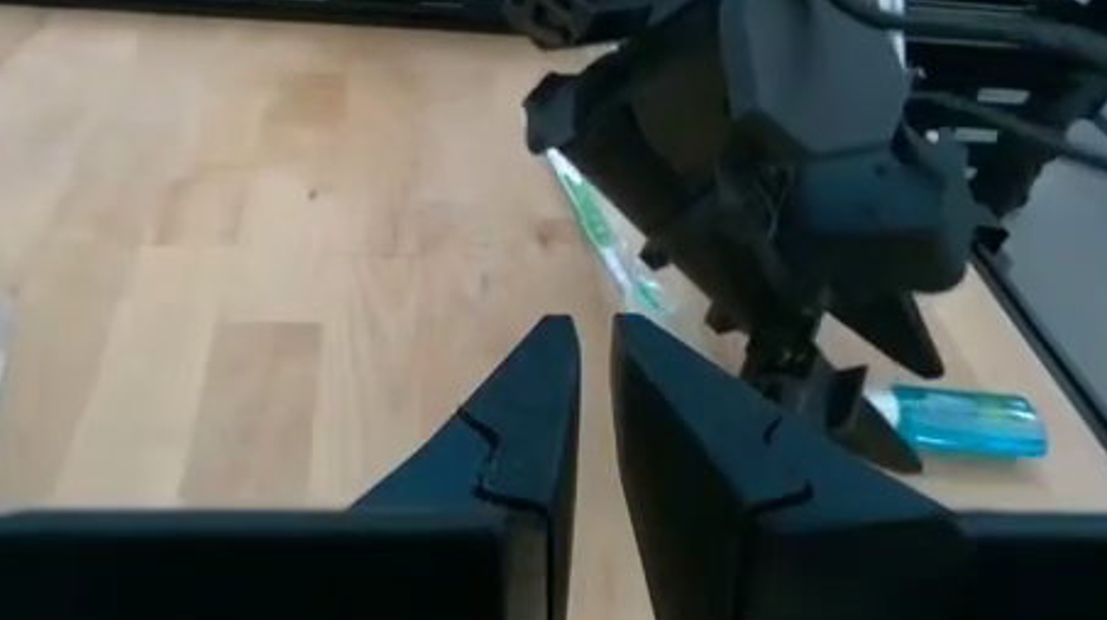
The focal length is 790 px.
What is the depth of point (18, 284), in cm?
36.6
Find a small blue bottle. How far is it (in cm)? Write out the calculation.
Position in the image: (951, 423)
Endpoints: (955, 452), (960, 391)
Apparent span = sqrt((960 - 955)^2 + (452 - 391)^2) = 61 px
Physical span ≈ 2.7 cm
Depth = focal length * physical span / apparent span = 790 * 2.7 / 61 = 35.0 cm
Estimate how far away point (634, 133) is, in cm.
28.5
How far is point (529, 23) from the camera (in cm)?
30.2
